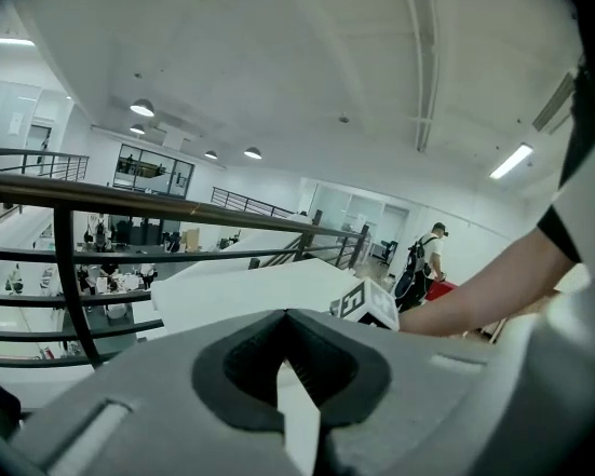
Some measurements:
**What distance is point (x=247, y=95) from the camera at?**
111.7 in.

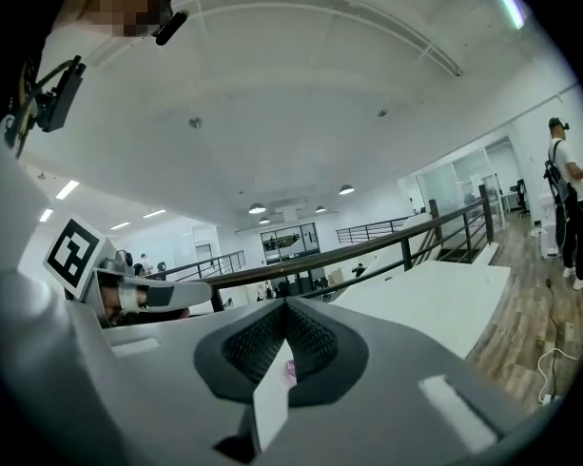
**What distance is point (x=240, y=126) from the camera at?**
83.6 in.

